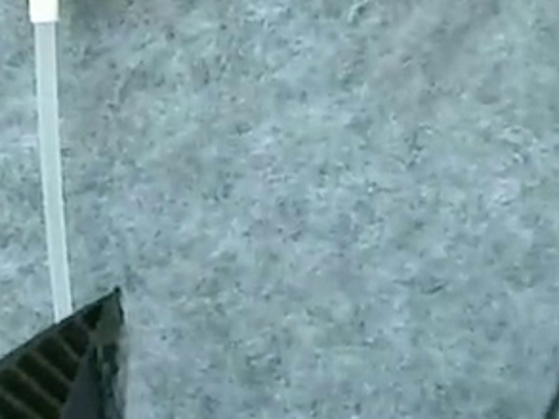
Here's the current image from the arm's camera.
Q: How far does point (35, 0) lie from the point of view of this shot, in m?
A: 0.120m, roughly.
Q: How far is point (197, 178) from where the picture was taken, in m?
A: I'd estimate 0.138m.
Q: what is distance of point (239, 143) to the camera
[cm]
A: Depth: 13.7cm.
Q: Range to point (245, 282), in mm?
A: 143mm from the camera.
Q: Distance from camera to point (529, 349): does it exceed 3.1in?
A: Yes.
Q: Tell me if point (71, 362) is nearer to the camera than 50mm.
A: No.
